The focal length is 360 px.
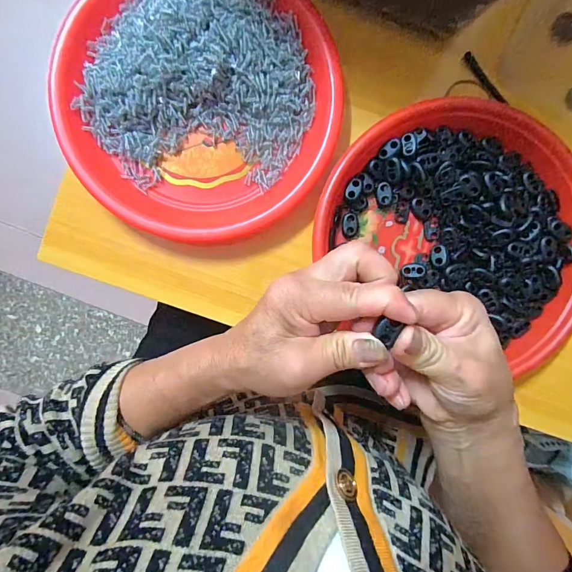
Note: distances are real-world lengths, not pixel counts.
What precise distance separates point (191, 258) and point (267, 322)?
147 millimetres

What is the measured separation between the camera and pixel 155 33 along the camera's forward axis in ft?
0.906

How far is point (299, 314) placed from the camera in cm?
20.1

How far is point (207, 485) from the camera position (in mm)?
187

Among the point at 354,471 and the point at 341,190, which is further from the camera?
the point at 341,190

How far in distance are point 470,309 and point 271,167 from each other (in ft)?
0.630

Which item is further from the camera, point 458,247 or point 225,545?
point 458,247

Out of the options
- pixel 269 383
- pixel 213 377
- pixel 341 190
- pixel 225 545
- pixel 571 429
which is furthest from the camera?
pixel 571 429

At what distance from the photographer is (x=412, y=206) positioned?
325 mm

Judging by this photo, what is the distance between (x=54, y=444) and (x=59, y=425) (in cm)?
1.1

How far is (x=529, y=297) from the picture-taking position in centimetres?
32.6

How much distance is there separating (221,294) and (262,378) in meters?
0.137

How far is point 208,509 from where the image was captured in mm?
178

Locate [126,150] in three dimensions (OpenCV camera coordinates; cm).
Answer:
(-13.7, -11.5, 30.4)

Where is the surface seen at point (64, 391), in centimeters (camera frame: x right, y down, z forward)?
(-16.1, 7.6, 25.4)

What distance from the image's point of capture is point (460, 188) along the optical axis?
1.011 ft

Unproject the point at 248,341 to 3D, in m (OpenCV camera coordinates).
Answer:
(-0.022, 0.032, 0.206)

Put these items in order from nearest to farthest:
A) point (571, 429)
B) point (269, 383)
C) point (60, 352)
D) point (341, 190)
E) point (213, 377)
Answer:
1. point (269, 383)
2. point (213, 377)
3. point (341, 190)
4. point (571, 429)
5. point (60, 352)

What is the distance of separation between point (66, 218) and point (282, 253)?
0.192 metres

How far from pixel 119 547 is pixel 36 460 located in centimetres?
12.2

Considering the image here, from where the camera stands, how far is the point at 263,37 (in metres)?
0.289

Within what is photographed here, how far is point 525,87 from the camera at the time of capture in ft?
1.103

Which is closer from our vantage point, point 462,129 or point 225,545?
point 225,545
